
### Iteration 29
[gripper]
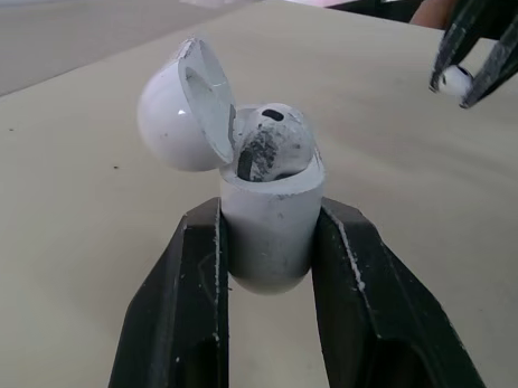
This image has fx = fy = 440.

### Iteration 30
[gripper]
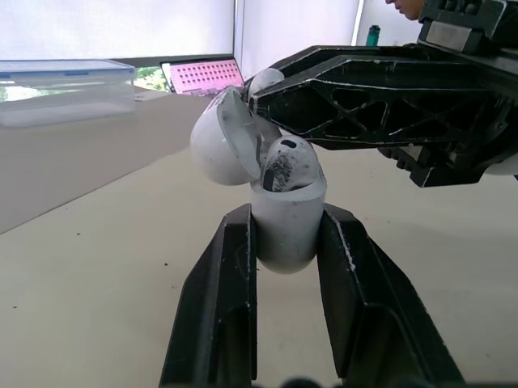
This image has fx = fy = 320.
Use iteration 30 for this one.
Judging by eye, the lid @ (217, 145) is 73 millimetres from the camera.
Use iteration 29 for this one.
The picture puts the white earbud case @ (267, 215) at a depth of 78 millimetres.
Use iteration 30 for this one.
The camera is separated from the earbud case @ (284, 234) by 80 millimetres.
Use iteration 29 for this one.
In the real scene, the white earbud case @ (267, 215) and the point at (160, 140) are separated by 23 millimetres, point to point.
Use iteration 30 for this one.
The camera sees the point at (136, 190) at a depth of 279 millimetres.
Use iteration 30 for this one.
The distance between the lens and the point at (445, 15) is 107 millimetres.
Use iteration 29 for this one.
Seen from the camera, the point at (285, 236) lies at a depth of 81 millimetres.
